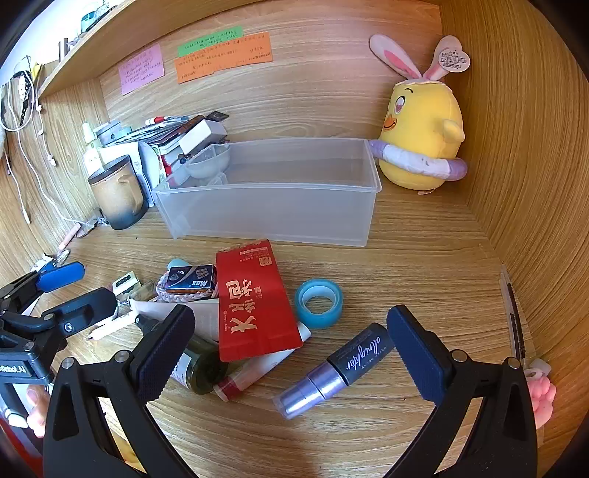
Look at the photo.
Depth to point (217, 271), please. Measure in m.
0.198 m
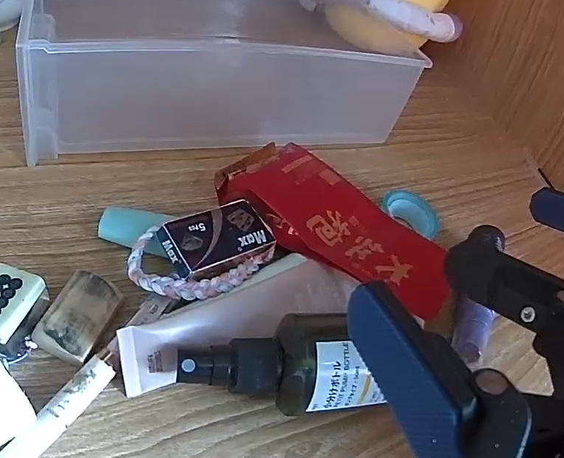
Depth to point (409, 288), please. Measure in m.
0.202 m
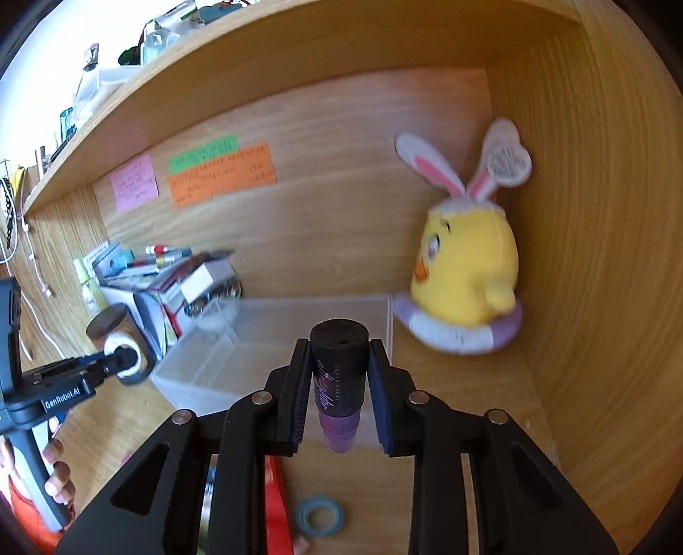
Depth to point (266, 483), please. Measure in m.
0.173 m
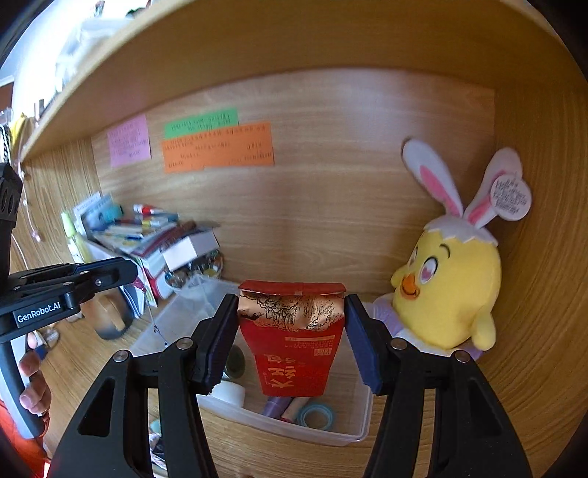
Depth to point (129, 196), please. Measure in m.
0.405 m
